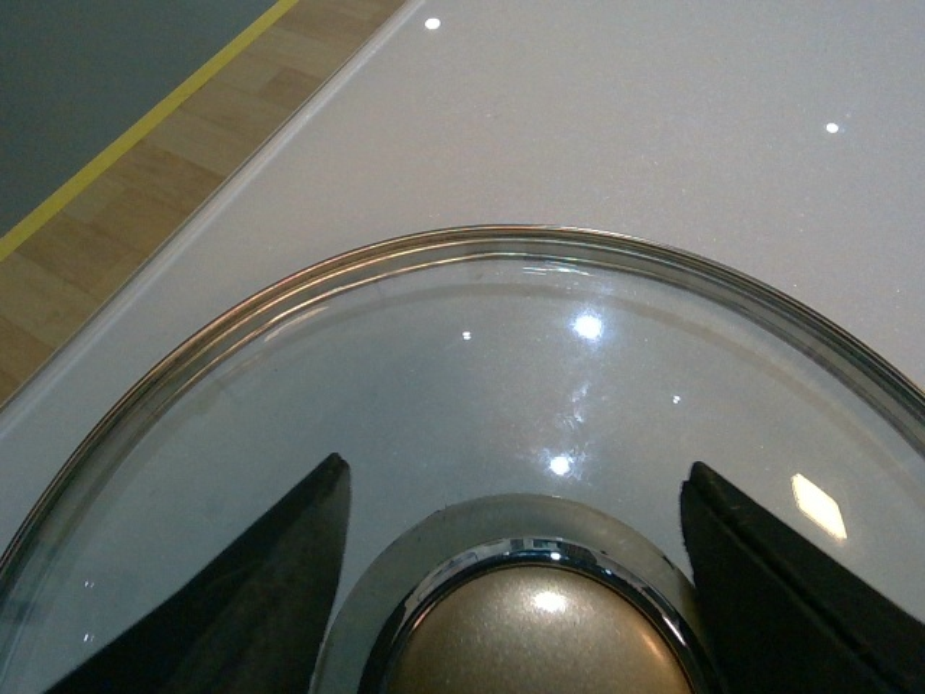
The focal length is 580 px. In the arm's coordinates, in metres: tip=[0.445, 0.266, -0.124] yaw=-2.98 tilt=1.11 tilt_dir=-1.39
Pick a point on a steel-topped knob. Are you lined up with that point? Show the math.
Steel-topped knob: at (535, 636)
Where the gripper would land if lowered straight down: (501, 548)
Error right in the image ≈ 0.000 m
Error up in the image ≈ -0.028 m
Image right, in the arm's axes = (cos(yaw), sin(yaw)) = (cos(-2.98), sin(-2.98)) = (-0.987, -0.161)
Image up, in the arm's axes = (-sin(yaw), cos(yaw)) = (0.161, -0.987)
Move = error right × image right + error up × image up = 0.000 × (-0.987, -0.161) + (-0.028) × (0.161, -0.987) = (-0.005, 0.028) m
New position = tip + move = (0.445, 0.266) + (-0.005, 0.028) = (0.440, 0.294) m
Length of the move = √((-0.005)² + 0.028²) = 0.028 m
Lined up (within 0.02 m)? 0.028 ≥ 0.02, so no
